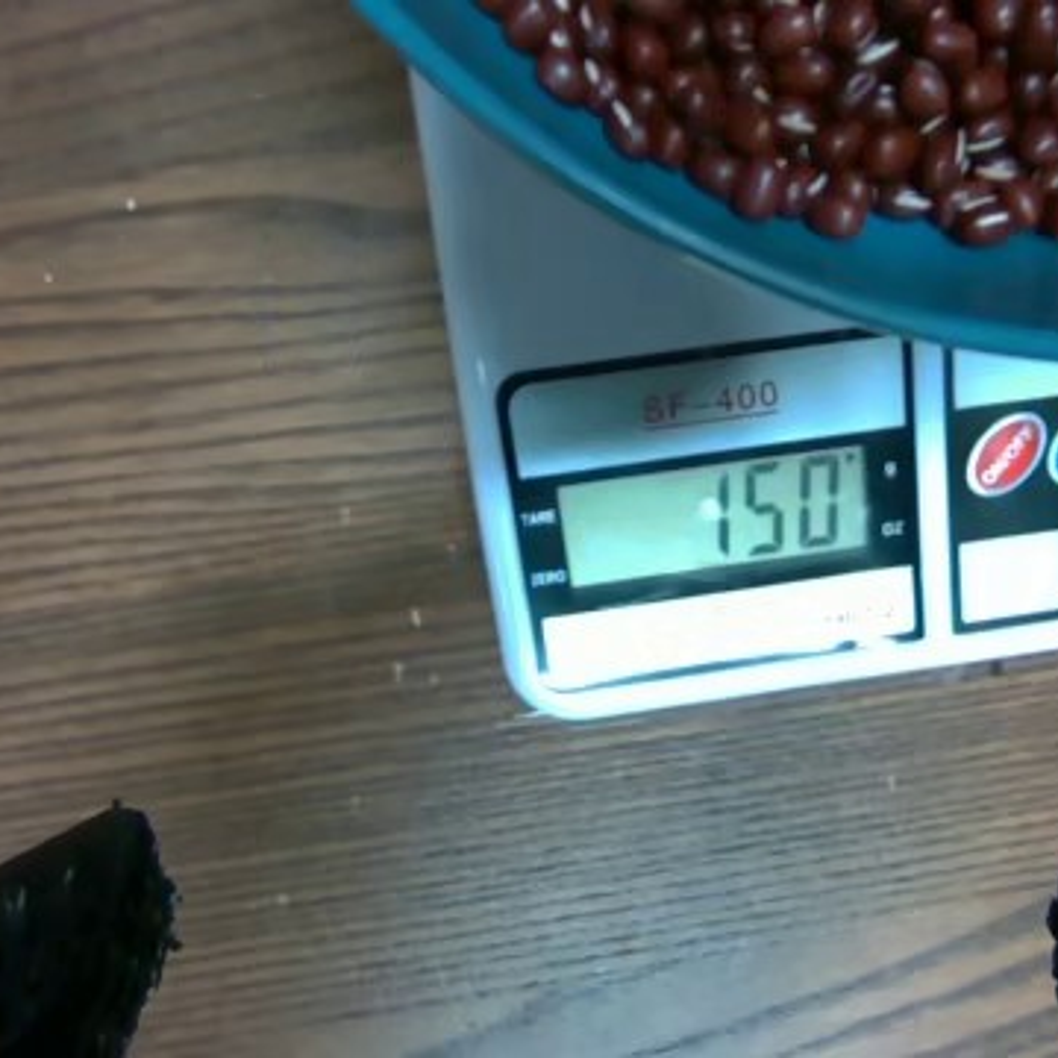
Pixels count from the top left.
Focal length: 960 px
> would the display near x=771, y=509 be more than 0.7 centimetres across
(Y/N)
Y
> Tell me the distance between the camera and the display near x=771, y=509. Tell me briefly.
About 16.2 centimetres from the camera.
